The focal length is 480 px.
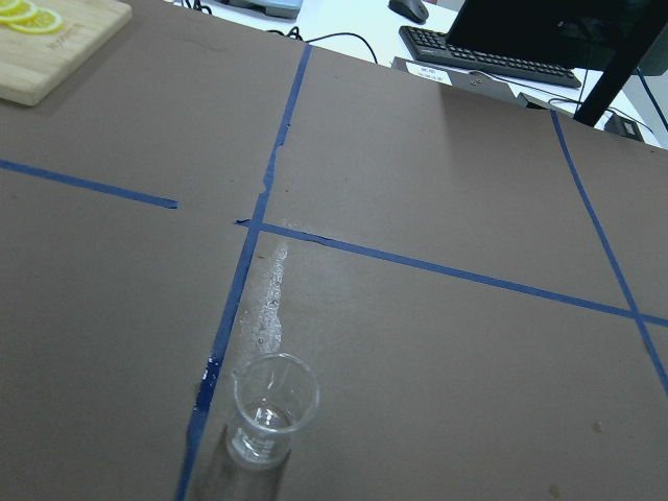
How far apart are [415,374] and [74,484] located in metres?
0.241

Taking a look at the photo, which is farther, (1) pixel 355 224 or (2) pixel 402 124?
(2) pixel 402 124

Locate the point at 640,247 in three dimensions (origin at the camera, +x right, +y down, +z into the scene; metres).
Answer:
(0.373, -0.001, 0.589)

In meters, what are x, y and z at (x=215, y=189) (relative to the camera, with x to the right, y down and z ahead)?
(-0.115, -0.057, 0.462)

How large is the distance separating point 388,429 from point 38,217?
320 mm

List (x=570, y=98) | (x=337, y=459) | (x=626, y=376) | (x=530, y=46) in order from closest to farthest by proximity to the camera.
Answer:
(x=337, y=459), (x=626, y=376), (x=530, y=46), (x=570, y=98)

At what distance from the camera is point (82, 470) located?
0.278 meters

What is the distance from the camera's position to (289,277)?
0.414 metres

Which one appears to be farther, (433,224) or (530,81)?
(530,81)

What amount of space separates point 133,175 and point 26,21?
0.252 meters

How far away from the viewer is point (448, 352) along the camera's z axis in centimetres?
40.5

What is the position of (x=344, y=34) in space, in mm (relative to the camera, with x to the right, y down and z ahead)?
(21, -456, 1028)

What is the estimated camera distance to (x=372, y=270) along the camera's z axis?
0.445m

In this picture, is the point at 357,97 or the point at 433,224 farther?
the point at 357,97

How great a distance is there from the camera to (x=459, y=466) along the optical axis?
34.1cm

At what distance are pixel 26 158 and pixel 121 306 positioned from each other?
0.600ft

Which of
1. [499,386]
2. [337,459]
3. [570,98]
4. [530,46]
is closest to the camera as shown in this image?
[337,459]

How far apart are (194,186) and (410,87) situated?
397mm

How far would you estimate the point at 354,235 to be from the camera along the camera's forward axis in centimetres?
47.1

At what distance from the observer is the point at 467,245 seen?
50.5 cm

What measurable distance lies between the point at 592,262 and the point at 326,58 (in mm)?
450

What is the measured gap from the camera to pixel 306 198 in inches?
19.19

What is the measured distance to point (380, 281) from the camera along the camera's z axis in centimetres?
43.8
